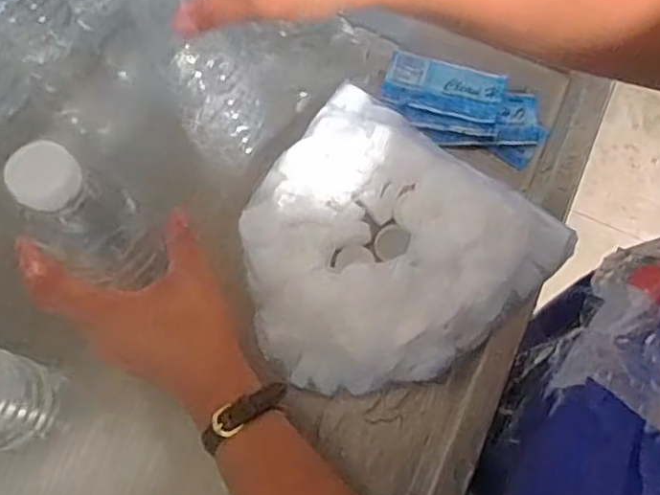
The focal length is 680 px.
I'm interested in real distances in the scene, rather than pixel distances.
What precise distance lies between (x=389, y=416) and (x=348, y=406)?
0.102 feet

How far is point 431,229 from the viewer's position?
0.485 metres

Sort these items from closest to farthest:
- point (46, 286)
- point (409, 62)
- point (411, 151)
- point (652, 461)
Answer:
point (652, 461) < point (46, 286) < point (411, 151) < point (409, 62)

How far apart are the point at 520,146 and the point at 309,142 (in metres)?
0.175

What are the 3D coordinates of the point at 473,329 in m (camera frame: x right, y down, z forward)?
(0.100, 0.057, 0.464)

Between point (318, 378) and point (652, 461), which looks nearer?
point (652, 461)

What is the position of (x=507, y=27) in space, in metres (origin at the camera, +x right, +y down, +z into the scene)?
(0.101, -0.125, 0.378)

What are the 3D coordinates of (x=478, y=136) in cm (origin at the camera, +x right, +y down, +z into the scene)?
(12.2, -9.1, 54.9)

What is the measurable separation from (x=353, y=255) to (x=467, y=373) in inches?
4.95

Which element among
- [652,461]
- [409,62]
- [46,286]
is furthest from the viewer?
[409,62]

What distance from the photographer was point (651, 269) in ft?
1.057

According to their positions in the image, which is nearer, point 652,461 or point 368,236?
point 652,461

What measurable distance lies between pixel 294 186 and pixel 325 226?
0.038m

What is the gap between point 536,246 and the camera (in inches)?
18.98

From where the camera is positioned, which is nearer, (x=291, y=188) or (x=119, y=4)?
(x=291, y=188)

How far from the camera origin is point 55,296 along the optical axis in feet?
1.284

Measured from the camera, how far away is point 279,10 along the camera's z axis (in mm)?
378

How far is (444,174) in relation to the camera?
0.499 m

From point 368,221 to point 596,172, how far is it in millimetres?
1100

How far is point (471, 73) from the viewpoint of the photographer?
0.561 metres

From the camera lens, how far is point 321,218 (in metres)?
0.509

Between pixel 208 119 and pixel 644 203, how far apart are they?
1.178m

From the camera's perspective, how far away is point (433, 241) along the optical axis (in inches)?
18.90
